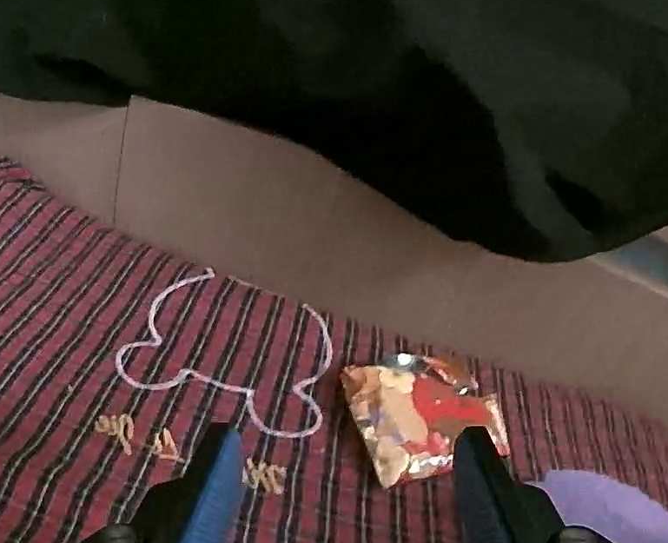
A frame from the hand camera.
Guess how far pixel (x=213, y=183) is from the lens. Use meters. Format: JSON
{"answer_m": 0.315}
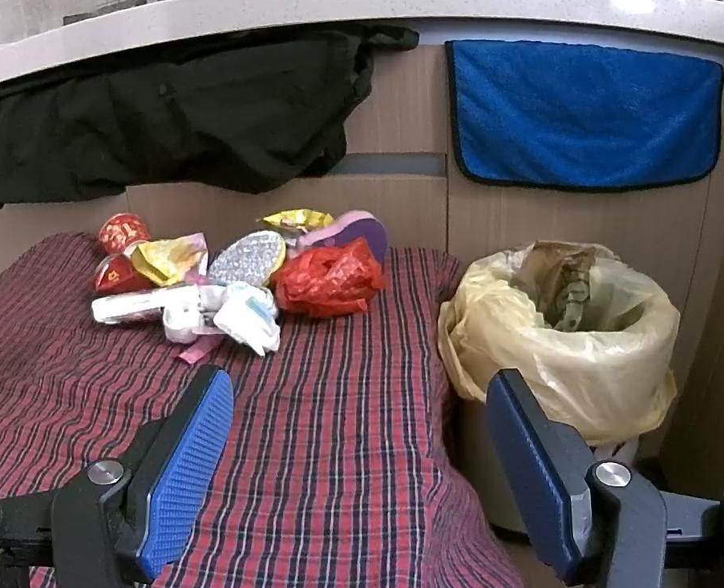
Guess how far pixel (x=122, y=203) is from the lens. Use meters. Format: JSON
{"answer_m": 0.637}
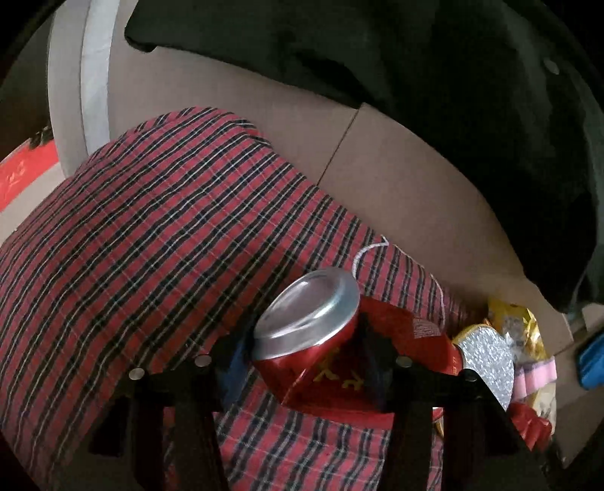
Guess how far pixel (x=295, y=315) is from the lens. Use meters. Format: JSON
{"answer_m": 0.093}
